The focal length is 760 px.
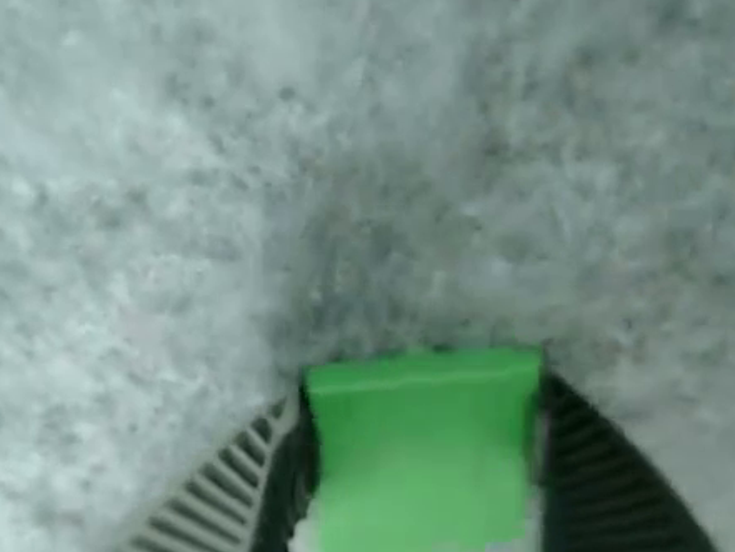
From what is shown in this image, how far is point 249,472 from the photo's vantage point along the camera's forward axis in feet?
0.344

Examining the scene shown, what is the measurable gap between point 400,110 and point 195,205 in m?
0.035

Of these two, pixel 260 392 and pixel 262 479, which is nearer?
pixel 262 479

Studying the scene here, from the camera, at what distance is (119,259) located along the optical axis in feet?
0.389

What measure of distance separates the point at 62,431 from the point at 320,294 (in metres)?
0.049

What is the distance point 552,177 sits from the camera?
118 mm

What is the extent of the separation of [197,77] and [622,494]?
0.083m

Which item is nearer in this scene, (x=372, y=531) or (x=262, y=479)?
(x=262, y=479)

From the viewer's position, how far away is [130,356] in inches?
4.92

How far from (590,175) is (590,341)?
30mm

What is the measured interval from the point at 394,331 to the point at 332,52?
0.046 meters

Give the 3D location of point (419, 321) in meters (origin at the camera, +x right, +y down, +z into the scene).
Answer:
(0.009, 0.008, 0.129)

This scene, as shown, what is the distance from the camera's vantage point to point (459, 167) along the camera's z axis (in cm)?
11.7

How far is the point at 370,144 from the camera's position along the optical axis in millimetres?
115

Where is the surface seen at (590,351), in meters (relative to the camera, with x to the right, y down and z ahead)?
(0.039, 0.013, 0.131)

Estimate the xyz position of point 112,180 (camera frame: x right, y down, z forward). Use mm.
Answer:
(-38, -14, 116)

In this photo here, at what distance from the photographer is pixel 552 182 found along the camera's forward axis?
118mm

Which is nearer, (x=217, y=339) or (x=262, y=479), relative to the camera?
(x=262, y=479)

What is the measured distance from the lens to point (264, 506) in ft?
0.321

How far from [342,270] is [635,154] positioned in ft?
0.165

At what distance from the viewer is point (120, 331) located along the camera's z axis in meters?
0.123
